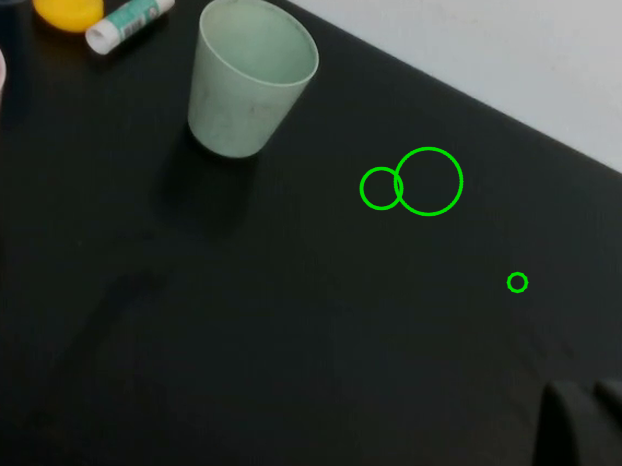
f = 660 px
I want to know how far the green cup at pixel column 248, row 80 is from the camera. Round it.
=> 18 in
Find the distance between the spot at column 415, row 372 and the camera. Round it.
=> 20 in
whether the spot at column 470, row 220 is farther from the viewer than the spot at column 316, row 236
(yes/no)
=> Yes
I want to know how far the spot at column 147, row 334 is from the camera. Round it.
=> 17 in
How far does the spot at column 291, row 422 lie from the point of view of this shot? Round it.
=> 17 in
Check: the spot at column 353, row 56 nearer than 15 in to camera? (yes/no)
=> No
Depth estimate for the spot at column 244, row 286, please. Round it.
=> 19 in
